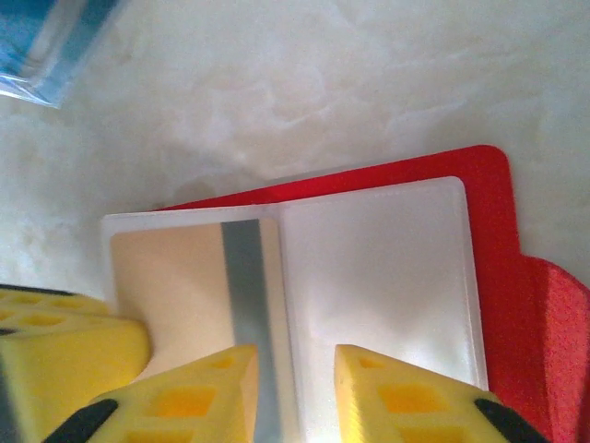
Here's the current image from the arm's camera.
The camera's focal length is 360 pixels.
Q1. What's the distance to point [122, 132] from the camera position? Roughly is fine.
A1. I'd say 0.17 meters.

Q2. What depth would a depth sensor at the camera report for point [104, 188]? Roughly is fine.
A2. 0.18 meters.

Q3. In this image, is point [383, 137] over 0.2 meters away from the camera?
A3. No.

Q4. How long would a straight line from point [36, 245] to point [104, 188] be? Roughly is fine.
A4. 0.09 meters or so.

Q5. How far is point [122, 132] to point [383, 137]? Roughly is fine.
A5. It comes to 0.12 meters.

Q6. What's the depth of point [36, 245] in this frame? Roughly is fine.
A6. It's roughly 0.23 meters from the lens.

